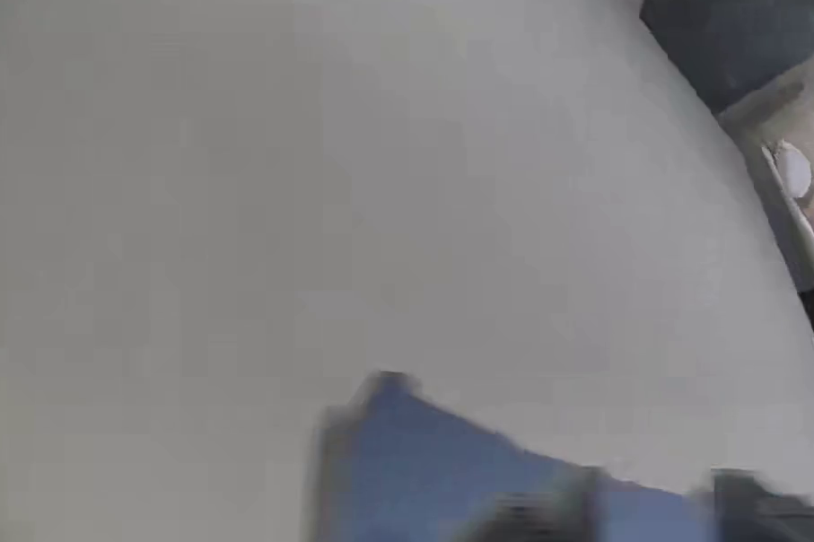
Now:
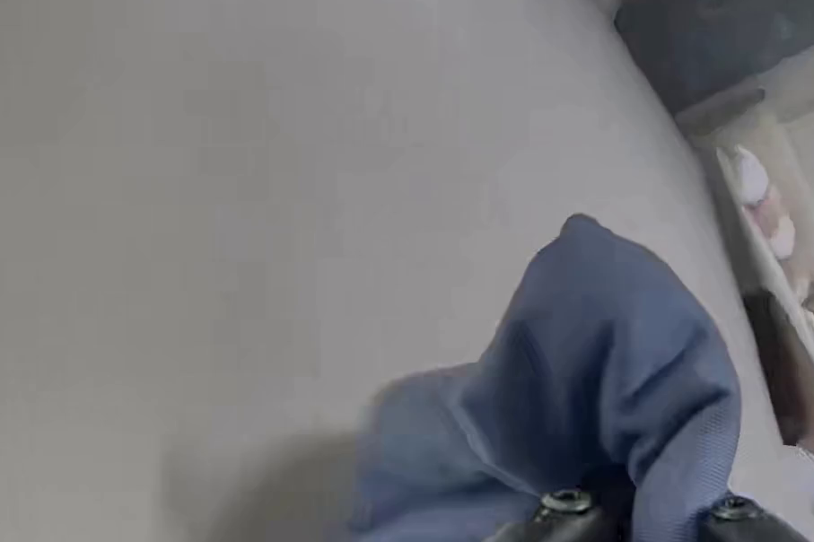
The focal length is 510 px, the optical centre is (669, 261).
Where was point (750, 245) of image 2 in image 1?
[803, 241]
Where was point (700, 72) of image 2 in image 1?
[737, 68]
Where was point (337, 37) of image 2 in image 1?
[345, 29]
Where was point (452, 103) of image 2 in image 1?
[476, 96]
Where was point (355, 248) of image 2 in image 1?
[368, 243]
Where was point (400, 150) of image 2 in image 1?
[419, 141]
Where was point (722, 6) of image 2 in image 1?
[750, 3]
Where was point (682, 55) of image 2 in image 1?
[715, 55]
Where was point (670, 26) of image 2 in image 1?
[701, 27]
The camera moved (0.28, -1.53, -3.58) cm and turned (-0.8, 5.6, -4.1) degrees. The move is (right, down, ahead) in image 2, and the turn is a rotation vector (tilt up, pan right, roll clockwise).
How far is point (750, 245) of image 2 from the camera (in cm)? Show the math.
Match in image 1: (803, 241)
Lens distortion: small
Corrected for the turn = (803, 241) rotated by (0.8, -5.6, 4.1) degrees = (752, 242)
Parallax in y = 242 - 245 = -3 px, too small to triangulate
Depth ≈ 261.3 cm
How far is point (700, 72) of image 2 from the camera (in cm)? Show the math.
Match in image 1: (737, 68)
Lens distortion: too large to triangulate
Depth ≈ 316.4 cm
